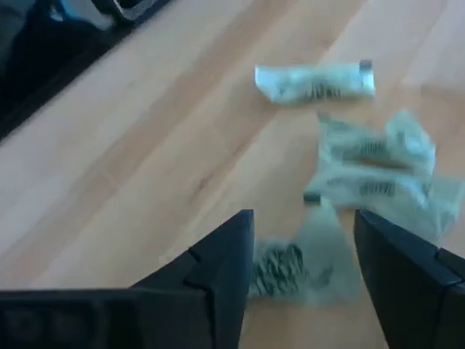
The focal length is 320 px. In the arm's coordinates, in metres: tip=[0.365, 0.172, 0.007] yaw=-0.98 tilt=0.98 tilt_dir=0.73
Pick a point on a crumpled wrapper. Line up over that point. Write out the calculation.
Crumpled wrapper: at (297, 256)
Spot straight below the gripper: (311, 226)
Error right in the image ≈ -0.005 m
Error up in the image ≈ -0.010 m
Image right, in the arm's axes = (cos(yaw), sin(yaw)) = (cos(-0.98), sin(-0.98)) = (0.557, -0.830)
Image up, in the arm's axes = (-sin(yaw), cos(yaw)) = (0.830, 0.557)
Move = error right · image right + error up · image up = -0.005 · (0.557, -0.830) + (-0.010) · (0.830, 0.557) = (-0.011, -0.001) m
New position = tip + move = (0.365, 0.172) + (-0.011, -0.001) = (0.354, 0.171) m
Length of the move = √((-0.011)² + (-0.001)²) = 0.011 m
Already lined up (within 0.02 m)? 0.011 < 0.02, so yes
